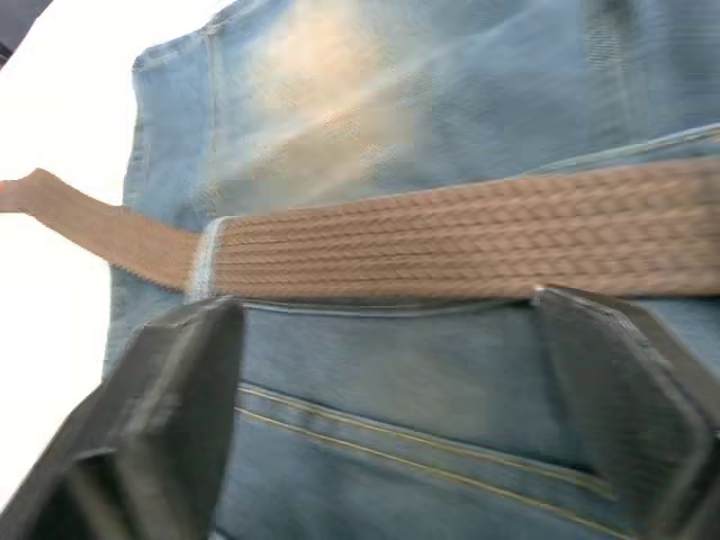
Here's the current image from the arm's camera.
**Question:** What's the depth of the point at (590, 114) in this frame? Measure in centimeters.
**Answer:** 12.1

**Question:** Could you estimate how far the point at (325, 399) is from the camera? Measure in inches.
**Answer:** 5.1

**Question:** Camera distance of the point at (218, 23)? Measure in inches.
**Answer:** 12.2

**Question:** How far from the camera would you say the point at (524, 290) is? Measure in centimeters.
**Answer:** 10.4

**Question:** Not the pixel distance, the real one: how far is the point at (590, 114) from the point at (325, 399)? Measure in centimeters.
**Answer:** 11.0

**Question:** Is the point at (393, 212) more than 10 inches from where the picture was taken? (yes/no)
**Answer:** no

